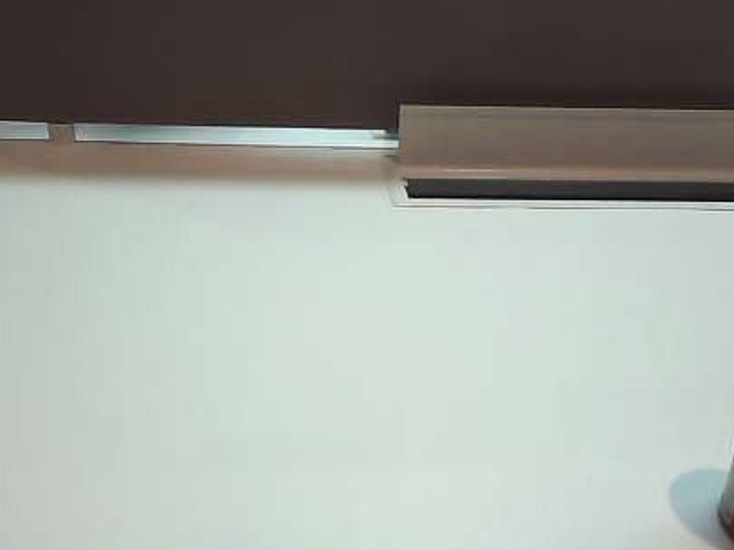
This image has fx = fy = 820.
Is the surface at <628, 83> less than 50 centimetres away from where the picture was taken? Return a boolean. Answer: false
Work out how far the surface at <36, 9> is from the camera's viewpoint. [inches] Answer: Somewhere near 30 inches.
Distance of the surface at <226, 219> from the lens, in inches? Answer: Around 26 inches.
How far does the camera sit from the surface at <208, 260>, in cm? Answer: Its depth is about 58 centimetres.
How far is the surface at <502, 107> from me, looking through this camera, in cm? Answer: Approximately 78 centimetres.
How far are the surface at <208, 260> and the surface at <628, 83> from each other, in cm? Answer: About 46 centimetres.
